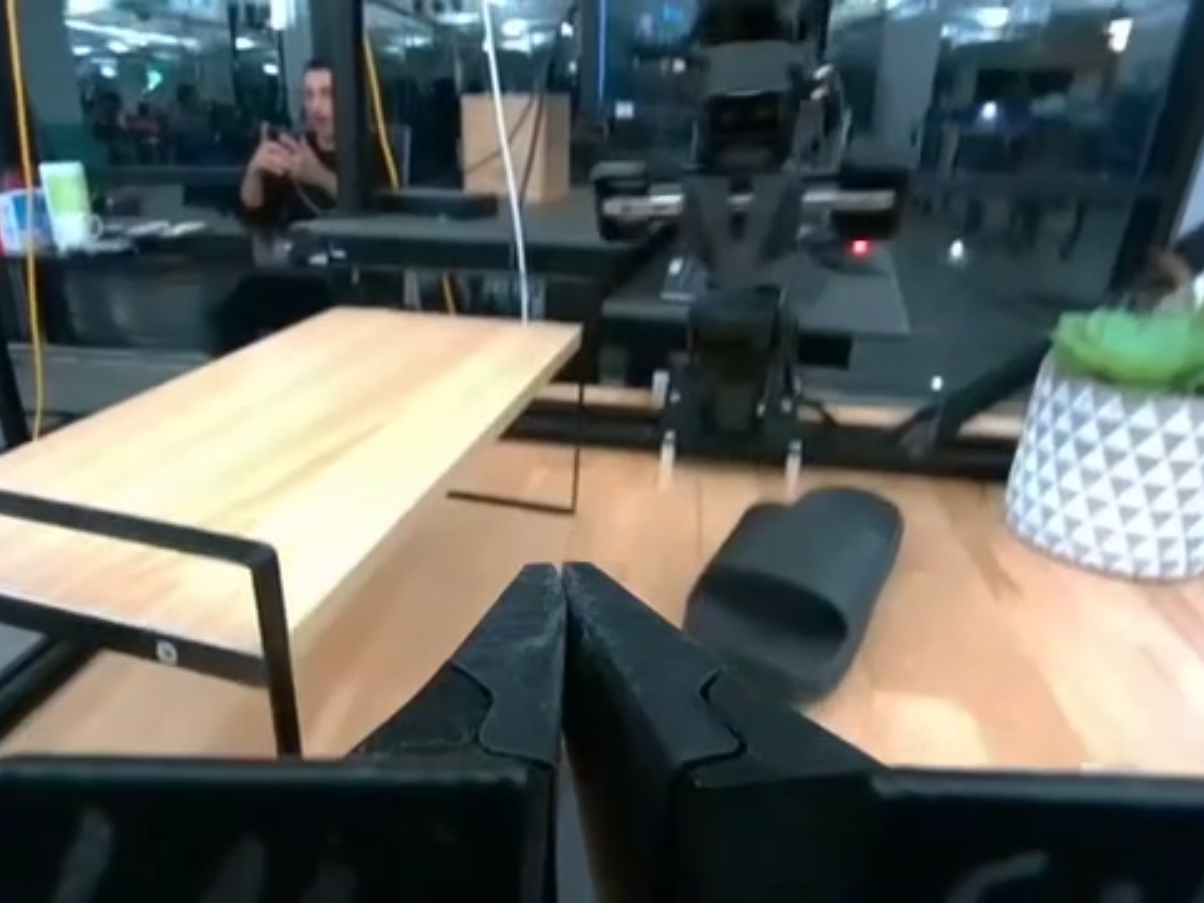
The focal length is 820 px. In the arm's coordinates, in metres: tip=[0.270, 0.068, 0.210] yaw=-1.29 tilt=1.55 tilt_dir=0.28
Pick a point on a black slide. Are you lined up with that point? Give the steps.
Black slide: pixel (783, 600)
Going straight down, the gripper lands: below the image
Error right in the image: about 0.157 m
Error up in the image: about 0.301 m
Image right, in the arm's axes = (cos(yaw), sin(yaw)) = (cos(-1.29), sin(-1.29)) = (0.277, -0.961)
Image up, in the arm's axes = (-sin(yaw), cos(yaw)) = (0.961, 0.277)
Move = error right * image right + error up * image up = 0.157 * (0.277, -0.961) + 0.301 * (0.961, 0.277) = (0.333, -0.067) m
New position = tip + move = (0.270, 0.068) + (0.333, -0.067) = (0.603, 0.001) m
Distance to move = sqrt(0.333^2 + (-0.067)^2) = 0.340 m
Lined up (within 0.02 m)? 0.340 >= 0.02, so no
